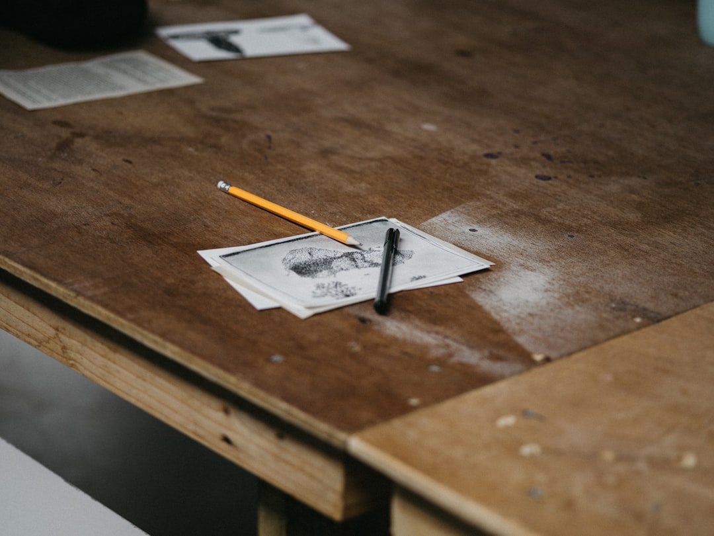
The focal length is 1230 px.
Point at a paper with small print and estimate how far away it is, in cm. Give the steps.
Position in the image: (338, 267)
Endpoints: (217, 271), (492, 263)
Span in pixels = √((492 - 217)² + (271 - 263)²) = 275 px
Physical span ≈ 25.8 cm
Distance from the camera = focal length × physical span / span in pixels = 1230 × 25.8 / 275 = 115.4 cm
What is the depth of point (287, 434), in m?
1.00
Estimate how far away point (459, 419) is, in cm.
95.7
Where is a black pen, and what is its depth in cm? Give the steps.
Position in the image: (386, 269)
Endpoints: (379, 313), (393, 228)
Span in pixels = √((393 - 379)² + (313 - 228)²) = 86 px
Physical span ≈ 7.9 cm
Distance from the camera = focal length × physical span / span in pixels = 1230 × 7.9 / 86 = 113.0 cm
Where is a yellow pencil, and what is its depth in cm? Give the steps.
Position in the image: (289, 214)
Endpoints: (217, 184), (360, 243)
Span in pixels = √((360 - 217)² + (243 - 184)²) = 155 px
Physical span ≈ 15.7 cm
Distance from the camera = focal length × physical span / span in pixels = 1230 × 15.7 / 155 = 124.6 cm
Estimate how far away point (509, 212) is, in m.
1.31
